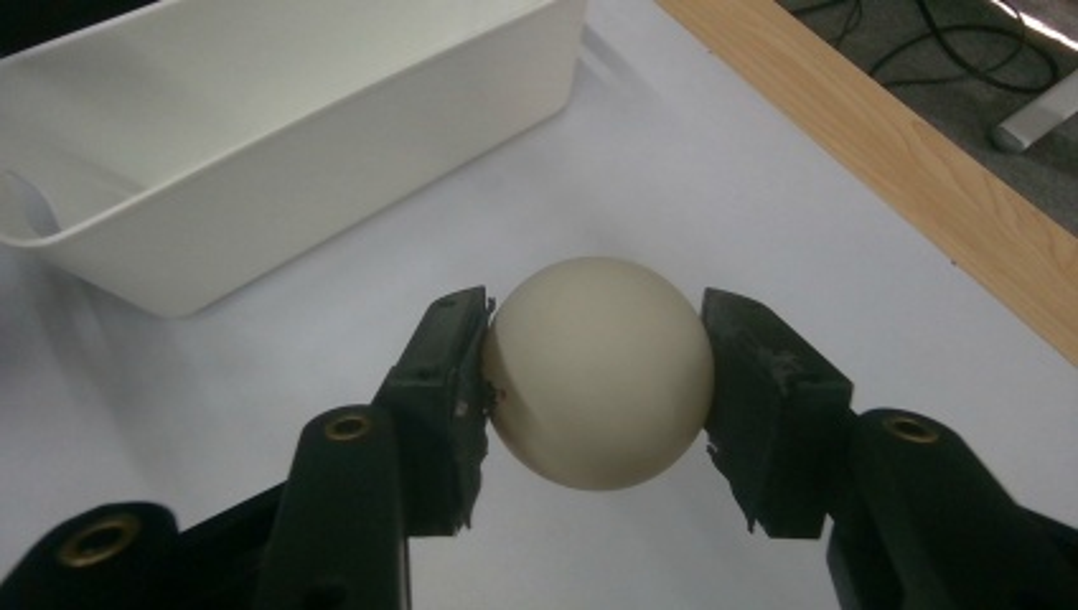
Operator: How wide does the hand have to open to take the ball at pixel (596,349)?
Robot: about 3.6 centimetres
